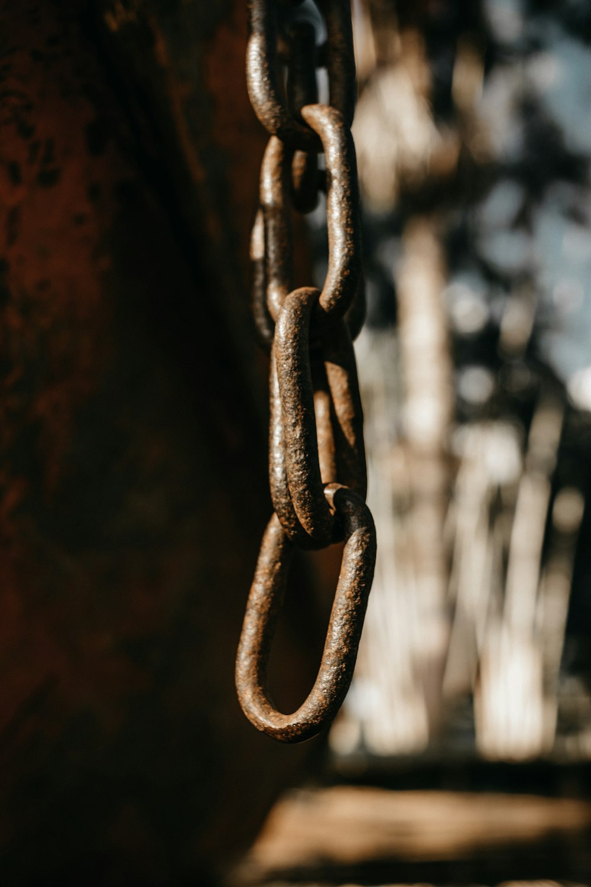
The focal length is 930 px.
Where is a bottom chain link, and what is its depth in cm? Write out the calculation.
Position in the image: (337, 629)
Opposite edges: (273, 737), (347, 489)
Size in the image = sqrt((347 - 273)^2 + (737 - 489)^2) = 259 px
Physical size: about 5.8 cm
Depth = focal length * physical size / size in the image = 930 * 5.8 / 259 = 20.8 cm
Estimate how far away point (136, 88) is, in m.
0.263
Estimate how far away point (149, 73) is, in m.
0.260
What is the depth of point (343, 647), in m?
0.202
